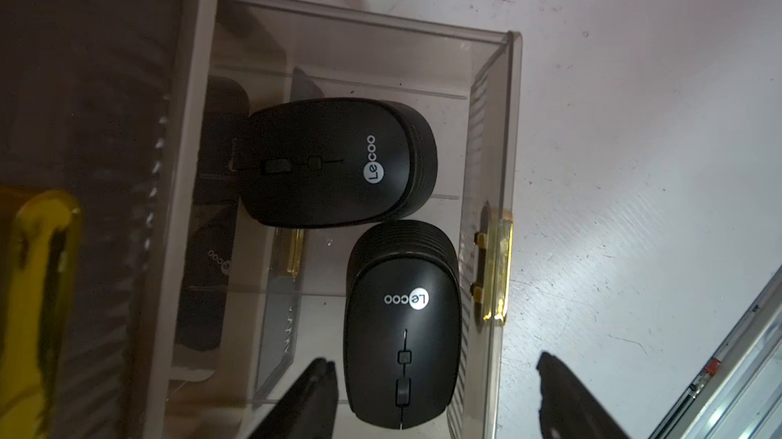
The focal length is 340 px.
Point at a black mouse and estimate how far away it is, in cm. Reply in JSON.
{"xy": [338, 163], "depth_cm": 16.0}
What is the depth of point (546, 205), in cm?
28.5
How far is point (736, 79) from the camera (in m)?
0.30
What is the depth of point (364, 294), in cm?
16.0
